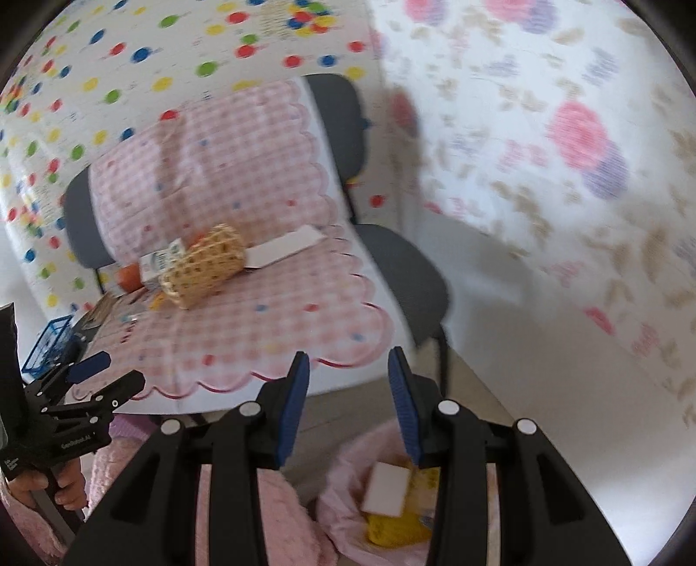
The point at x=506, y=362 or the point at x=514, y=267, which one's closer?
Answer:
Pretty sure it's the point at x=514, y=267.
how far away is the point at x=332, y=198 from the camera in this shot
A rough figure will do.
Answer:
Its depth is about 54 centimetres.
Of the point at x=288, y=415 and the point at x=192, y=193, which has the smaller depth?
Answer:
Looks like the point at x=288, y=415.
